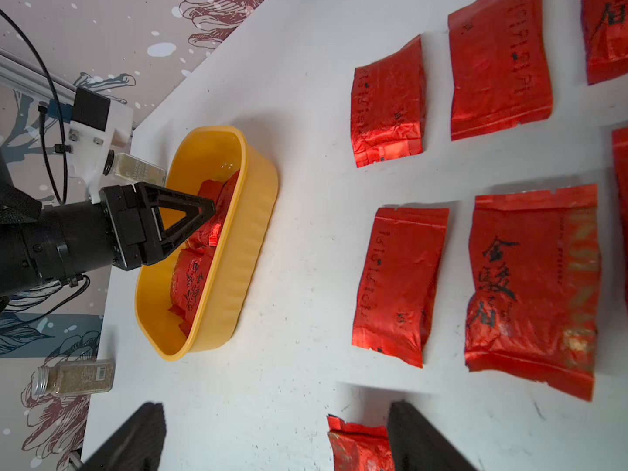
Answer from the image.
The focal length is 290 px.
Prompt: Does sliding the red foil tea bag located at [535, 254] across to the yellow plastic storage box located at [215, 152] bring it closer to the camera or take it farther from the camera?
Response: farther

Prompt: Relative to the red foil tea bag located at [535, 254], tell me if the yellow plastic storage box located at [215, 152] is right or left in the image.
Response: left

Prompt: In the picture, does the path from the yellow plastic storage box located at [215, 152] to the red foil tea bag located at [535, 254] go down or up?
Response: down

